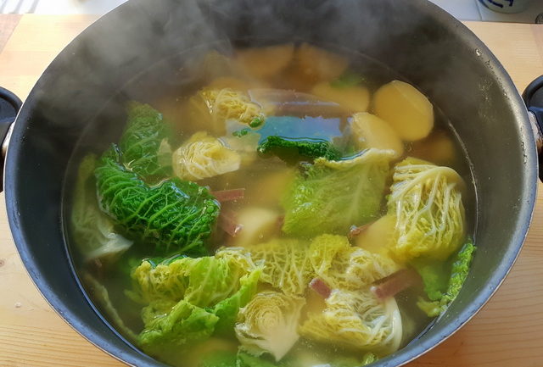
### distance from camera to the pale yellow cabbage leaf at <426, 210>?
40.5 cm.

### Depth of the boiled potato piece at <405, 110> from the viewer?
46.0 cm.

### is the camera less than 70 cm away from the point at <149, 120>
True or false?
True.

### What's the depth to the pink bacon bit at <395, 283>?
39.3 cm.

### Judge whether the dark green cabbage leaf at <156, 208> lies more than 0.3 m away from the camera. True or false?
True.

